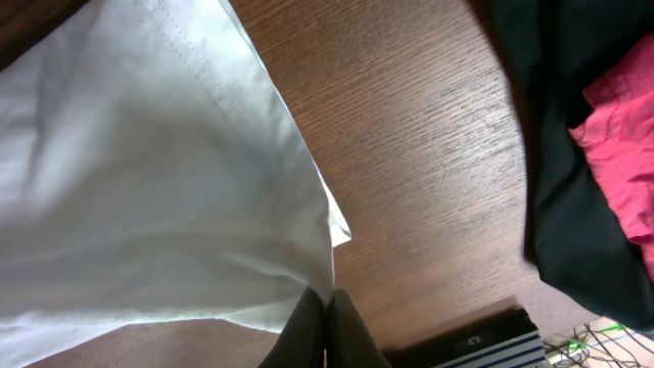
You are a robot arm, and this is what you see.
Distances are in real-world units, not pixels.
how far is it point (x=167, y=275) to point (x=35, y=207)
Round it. 8 centimeters.
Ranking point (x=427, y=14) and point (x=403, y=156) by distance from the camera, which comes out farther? Point (x=403, y=156).
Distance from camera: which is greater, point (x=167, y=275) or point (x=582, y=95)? Point (x=167, y=275).
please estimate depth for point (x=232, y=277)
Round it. 22 centimeters.
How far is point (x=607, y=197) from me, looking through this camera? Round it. 21 centimeters.
